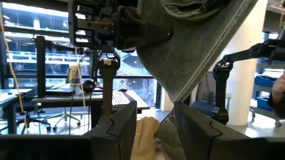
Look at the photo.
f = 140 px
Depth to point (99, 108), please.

1.00 m

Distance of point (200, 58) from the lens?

0.14 m

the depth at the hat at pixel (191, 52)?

0.15 m

